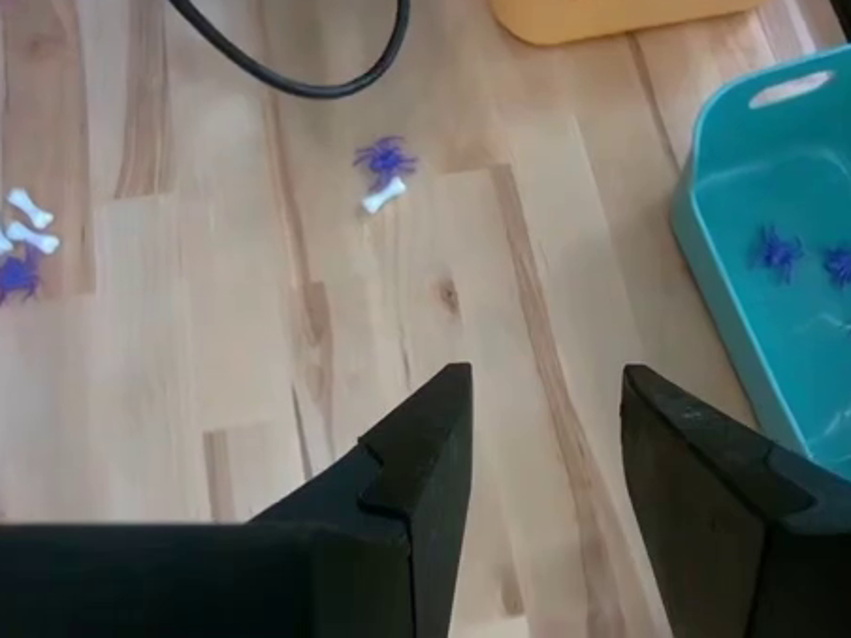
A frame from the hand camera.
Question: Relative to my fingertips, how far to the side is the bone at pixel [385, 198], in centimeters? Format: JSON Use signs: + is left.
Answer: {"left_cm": 7.1}

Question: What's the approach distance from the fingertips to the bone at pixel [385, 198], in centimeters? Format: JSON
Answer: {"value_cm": 22.5}

